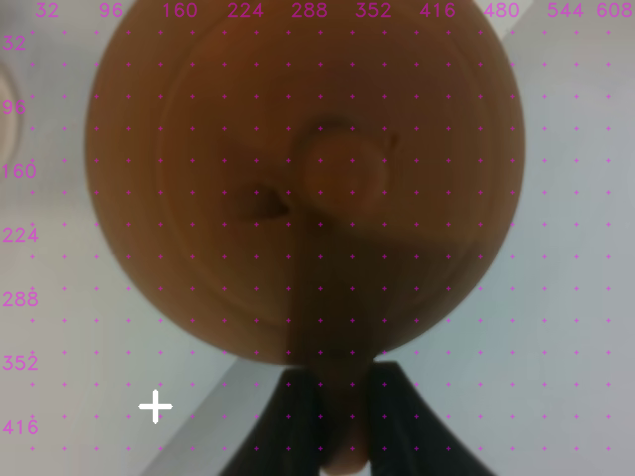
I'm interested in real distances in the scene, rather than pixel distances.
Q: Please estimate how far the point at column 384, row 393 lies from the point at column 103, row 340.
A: 24cm or so.
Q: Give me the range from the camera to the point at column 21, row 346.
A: Somewhere near 27cm.
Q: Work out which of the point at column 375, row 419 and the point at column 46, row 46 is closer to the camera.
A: The point at column 375, row 419 is closest.
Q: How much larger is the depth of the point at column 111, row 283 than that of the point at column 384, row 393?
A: Close to 18cm.
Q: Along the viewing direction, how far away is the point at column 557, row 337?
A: 40cm from the camera.
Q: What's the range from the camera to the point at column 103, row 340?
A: About 31cm from the camera.
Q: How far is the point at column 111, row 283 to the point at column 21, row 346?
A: Best guess: 5cm.
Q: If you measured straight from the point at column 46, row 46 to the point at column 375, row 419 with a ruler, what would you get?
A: It's about 15cm.
